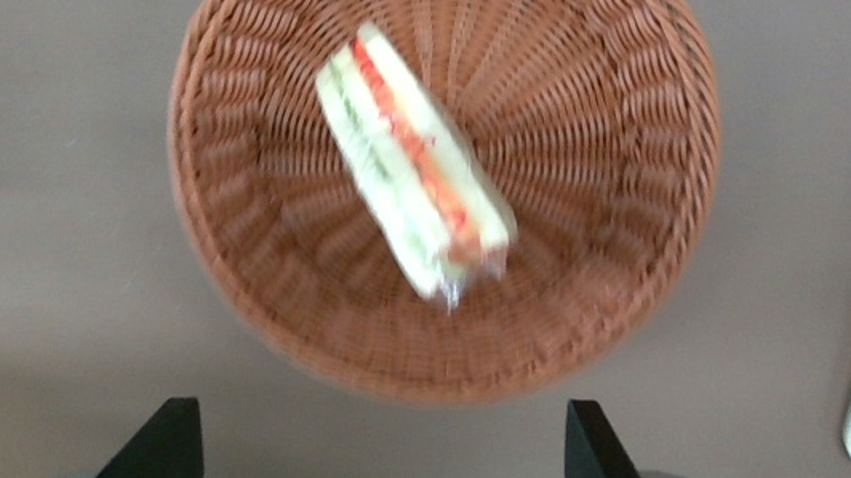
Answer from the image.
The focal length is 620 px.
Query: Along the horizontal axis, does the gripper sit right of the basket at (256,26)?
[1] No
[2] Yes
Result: [2]
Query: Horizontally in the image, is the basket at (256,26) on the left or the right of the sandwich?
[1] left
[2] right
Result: [1]
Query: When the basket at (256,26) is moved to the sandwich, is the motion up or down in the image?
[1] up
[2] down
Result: [2]
